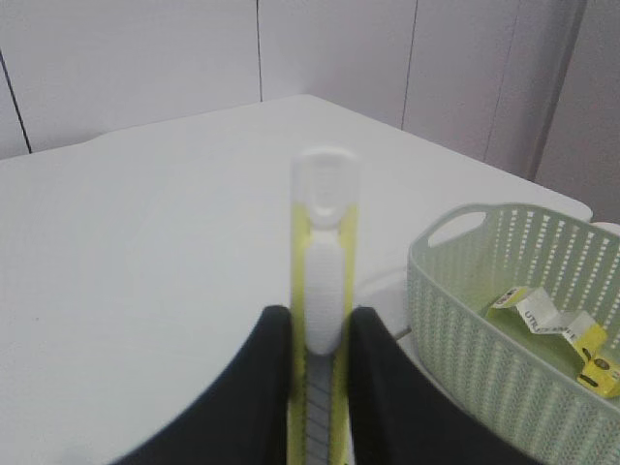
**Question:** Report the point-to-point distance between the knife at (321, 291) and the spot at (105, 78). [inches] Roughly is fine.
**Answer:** 30 inches

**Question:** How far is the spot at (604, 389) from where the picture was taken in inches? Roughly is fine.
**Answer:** 13 inches

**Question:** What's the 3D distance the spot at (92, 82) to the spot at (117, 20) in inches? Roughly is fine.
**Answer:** 4 inches

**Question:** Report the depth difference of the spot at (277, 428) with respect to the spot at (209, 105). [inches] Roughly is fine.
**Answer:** -31 inches

